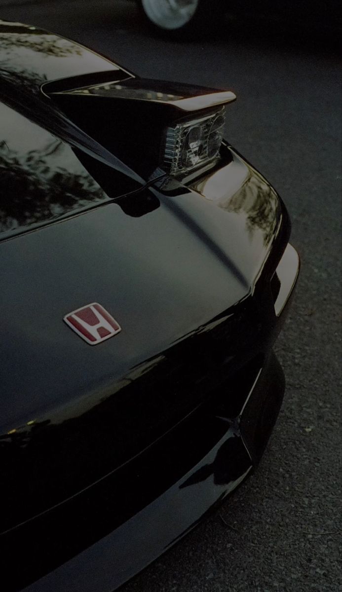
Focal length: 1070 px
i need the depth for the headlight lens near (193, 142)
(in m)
The headlight lens near (193, 142) sits about 2.12 meters away.
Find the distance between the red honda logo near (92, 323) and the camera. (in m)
The depth is 1.69 meters.
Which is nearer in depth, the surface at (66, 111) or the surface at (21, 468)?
The surface at (21, 468) is closer to the camera.
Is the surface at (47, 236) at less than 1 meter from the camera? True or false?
false
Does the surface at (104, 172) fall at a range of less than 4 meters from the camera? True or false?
true
